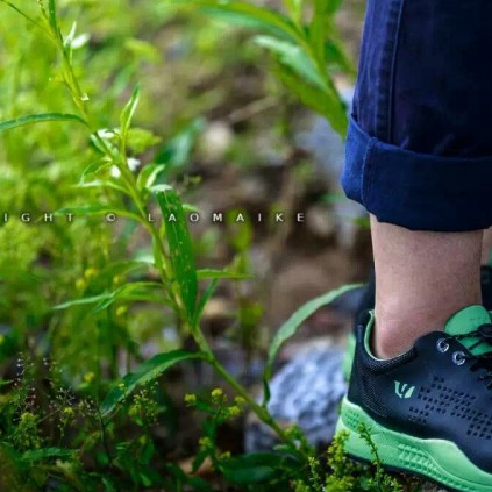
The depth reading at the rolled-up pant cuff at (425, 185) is 42.0 inches.
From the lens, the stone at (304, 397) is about 52.3 inches away.
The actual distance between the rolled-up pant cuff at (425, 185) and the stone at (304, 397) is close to 13.1 inches.
